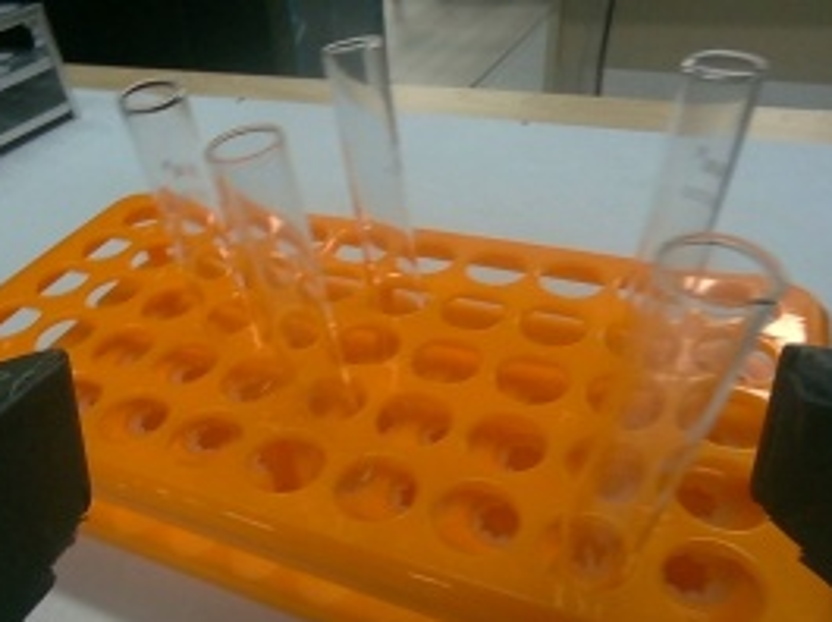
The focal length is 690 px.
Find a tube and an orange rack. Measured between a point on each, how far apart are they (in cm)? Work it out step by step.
Tube: at (353, 54), depth: about 16.3 cm
Orange rack: at (372, 510), depth: about 14.4 cm
Offset across the image: about 10.6 cm
Depth offset = 16.3 - 14.4 = 1.9 cm
Distance = sqrt(offset across the image^2 + depth offset^2) = sqrt(10.6^2 + 1.9^2) = 10.8 cm
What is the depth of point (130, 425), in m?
0.175
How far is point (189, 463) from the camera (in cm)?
15.9
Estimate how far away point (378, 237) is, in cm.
19.3
